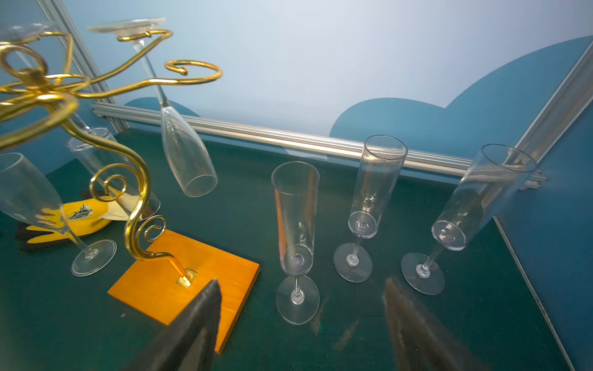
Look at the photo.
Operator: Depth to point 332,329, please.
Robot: 316 millimetres
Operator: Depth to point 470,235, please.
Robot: 275 millimetres
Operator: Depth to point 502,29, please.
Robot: 339 millimetres
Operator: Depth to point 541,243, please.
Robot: 373 millimetres
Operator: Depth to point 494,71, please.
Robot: 373 millimetres
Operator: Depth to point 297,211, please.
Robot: 202 millimetres
